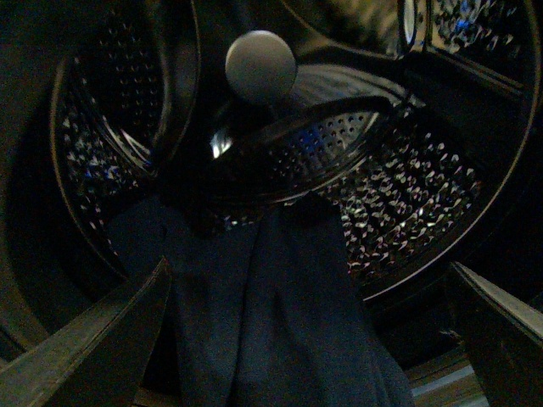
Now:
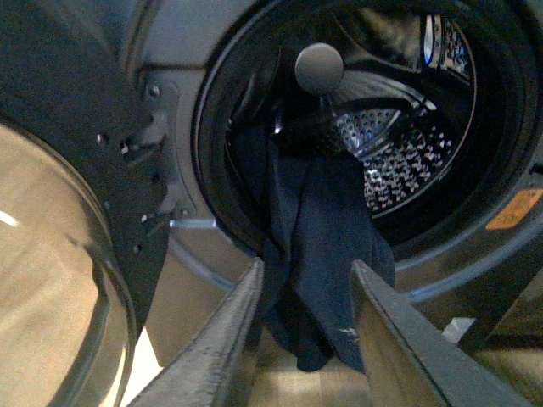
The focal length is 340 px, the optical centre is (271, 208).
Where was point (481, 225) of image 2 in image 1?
out of view
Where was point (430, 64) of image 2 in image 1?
[413, 47]
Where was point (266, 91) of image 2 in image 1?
[191, 106]
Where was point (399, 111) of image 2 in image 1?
[376, 113]
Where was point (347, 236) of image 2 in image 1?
[331, 381]
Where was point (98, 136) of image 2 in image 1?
out of view
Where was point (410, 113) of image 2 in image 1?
[390, 114]
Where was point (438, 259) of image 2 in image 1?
hidden
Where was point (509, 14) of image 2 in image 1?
out of view
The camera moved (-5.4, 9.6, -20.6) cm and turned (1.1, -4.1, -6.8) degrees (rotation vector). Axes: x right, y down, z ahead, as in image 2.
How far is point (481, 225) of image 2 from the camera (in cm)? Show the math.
Match in image 1: out of view, so can't triangulate
Estimated depth ≈ 43.5 cm
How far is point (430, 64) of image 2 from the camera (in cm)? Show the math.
Match in image 1: (413, 47)
Lens distortion: small
Corrected for the turn = (413, 47) rotated by (-1.1, 4.1, 6.8) degrees = (460, 69)
Shift in x = 460 - 430 = 30 px
Pixels from centre = 460 - 271 = 189 px
Depth = (focal length × move right - pixels from centre × move ahead) / shift = (340 × (-5.4) - 189 × (-20.6)) / 30 = (-1836 - (-3893.4)) / 30 = 2057.4 / 30 = 68.6 cm
